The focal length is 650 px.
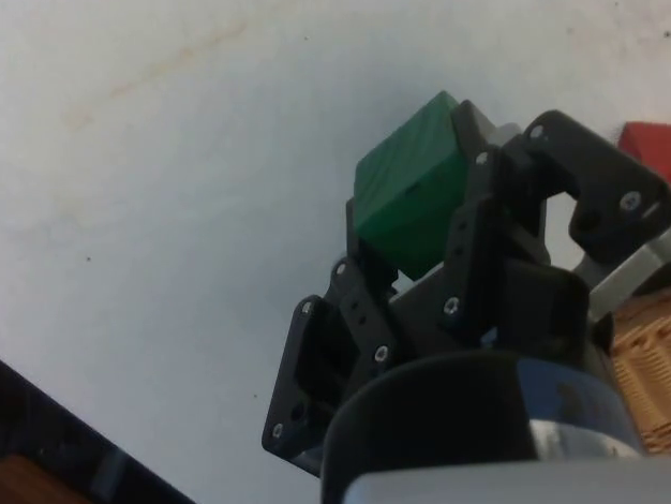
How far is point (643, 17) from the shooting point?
1.063ft

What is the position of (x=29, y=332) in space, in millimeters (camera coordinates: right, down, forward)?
(-253, 67, 543)

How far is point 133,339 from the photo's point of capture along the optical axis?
0.533 metres

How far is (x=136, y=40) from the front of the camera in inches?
14.28

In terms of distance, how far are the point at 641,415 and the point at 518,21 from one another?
0.327 metres

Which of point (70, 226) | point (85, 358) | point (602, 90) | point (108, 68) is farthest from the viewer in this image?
point (85, 358)

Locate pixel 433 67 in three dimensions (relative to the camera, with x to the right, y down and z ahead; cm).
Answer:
(5.3, -9.9, 35.3)

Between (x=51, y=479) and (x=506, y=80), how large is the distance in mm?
720

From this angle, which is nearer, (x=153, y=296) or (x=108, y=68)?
(x=108, y=68)

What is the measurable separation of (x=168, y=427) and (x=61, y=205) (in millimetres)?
258

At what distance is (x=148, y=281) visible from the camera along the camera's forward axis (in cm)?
48.7

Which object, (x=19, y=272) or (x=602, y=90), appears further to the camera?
(x=19, y=272)

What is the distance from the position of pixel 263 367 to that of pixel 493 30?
32.2 centimetres

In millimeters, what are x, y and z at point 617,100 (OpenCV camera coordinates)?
(151, -81, 354)

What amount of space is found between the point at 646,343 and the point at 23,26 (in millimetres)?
432

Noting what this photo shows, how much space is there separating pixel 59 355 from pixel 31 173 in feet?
0.626

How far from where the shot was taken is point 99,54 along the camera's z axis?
0.371m

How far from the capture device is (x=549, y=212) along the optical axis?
0.410 metres

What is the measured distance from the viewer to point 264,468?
0.640m

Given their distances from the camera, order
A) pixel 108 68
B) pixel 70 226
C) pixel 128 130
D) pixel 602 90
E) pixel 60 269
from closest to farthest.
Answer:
pixel 602 90 < pixel 108 68 < pixel 128 130 < pixel 70 226 < pixel 60 269

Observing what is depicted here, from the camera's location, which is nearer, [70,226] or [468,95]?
[468,95]

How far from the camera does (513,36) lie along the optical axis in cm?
33.8

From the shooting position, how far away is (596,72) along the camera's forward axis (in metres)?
0.345
